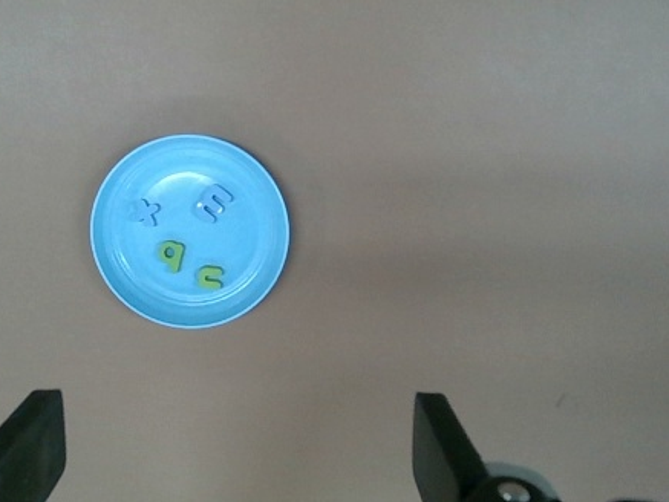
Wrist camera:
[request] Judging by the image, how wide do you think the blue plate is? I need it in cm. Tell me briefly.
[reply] 20.0 centimetres, roughly.
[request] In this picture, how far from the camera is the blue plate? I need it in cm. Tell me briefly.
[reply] Close to 61.7 centimetres.
